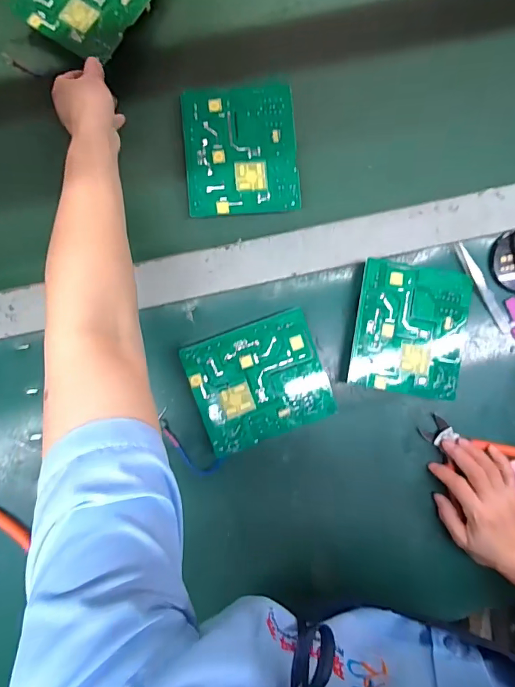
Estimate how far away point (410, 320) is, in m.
0.427
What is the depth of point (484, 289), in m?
0.444
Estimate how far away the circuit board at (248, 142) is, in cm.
43.6
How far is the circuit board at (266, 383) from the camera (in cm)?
43.3
